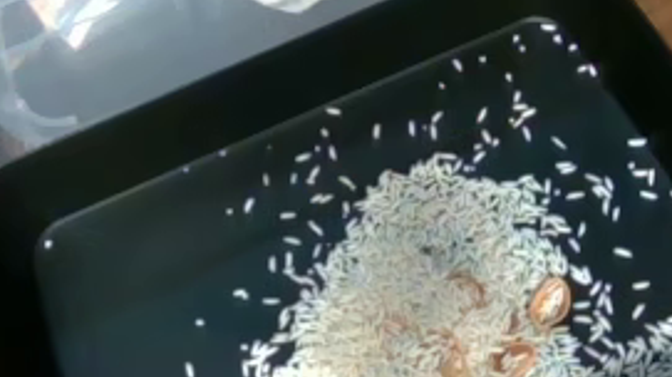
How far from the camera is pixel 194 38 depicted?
0.335 m

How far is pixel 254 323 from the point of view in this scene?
0.307 meters

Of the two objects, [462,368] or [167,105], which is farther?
[167,105]

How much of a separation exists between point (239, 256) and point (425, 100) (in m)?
0.101

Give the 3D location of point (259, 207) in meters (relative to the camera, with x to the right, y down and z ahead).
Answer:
(-0.031, 0.007, 0.327)

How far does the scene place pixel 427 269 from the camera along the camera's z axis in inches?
12.08

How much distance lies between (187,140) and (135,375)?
3.77 inches

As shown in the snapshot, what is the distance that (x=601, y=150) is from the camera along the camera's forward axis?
31.9cm

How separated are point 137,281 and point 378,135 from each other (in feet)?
0.373

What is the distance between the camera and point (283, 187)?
12.98 inches

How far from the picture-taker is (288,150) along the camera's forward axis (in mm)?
336

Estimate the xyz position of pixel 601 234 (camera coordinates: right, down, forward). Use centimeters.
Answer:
(10.0, 1.7, 30.4)

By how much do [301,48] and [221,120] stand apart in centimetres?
4.4

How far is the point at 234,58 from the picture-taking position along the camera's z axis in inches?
13.80

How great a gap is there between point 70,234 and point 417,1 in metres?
0.172

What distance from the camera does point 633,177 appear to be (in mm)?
313

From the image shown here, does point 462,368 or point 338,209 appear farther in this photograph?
point 338,209

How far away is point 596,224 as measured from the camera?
0.306m

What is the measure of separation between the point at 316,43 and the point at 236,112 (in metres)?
0.043

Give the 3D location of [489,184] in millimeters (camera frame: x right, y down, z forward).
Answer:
(61, -2, 318)
